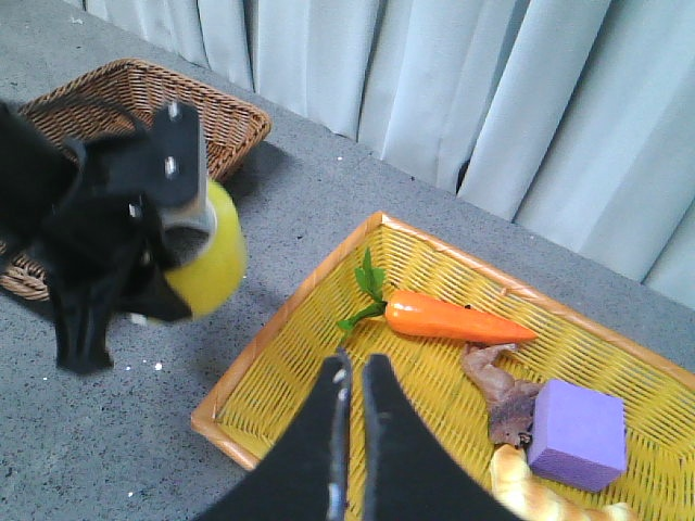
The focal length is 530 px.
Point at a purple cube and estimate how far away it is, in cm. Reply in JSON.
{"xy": [578, 447], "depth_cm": 40.5}
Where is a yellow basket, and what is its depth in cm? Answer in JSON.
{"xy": [258, 395], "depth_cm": 42.9}
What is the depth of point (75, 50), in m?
0.808
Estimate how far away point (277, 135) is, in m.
0.732
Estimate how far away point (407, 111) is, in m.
0.632
